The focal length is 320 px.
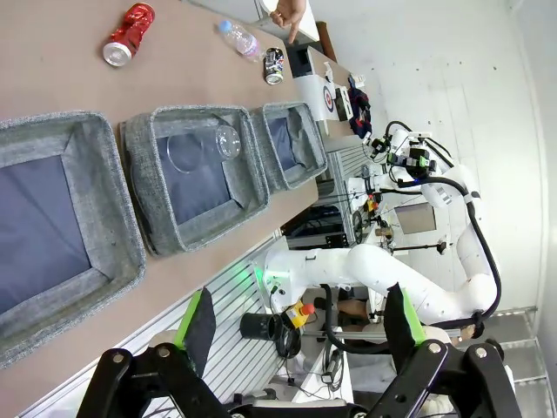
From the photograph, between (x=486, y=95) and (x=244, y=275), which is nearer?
(x=244, y=275)

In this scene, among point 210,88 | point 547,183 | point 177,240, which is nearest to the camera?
point 177,240

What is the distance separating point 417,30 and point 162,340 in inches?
144.85

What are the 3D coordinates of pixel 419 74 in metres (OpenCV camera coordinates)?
(1.482, -1.497, 2.935)

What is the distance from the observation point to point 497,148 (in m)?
2.732

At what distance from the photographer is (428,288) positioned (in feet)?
2.613

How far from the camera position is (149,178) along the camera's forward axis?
0.421m

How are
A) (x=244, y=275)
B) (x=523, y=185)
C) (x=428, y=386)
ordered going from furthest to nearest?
(x=523, y=185)
(x=244, y=275)
(x=428, y=386)

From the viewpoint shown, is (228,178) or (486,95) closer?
(228,178)

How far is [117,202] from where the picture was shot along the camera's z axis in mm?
360

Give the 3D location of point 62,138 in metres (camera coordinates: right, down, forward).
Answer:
(-0.291, -0.100, 0.340)

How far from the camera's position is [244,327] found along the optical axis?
2.896ft

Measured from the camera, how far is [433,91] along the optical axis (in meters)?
2.915

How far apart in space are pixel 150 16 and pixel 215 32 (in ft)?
0.886

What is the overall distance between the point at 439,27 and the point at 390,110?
3.702ft

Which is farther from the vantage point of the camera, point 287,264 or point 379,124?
point 379,124

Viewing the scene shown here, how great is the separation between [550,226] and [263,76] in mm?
3386

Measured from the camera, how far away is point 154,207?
0.434 metres

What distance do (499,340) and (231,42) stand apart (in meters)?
3.787

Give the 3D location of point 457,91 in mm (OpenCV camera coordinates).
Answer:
(1846, -1294, 2787)

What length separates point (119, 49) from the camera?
39.3cm

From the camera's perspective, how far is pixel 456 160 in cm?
300.8

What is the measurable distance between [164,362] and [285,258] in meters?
0.917
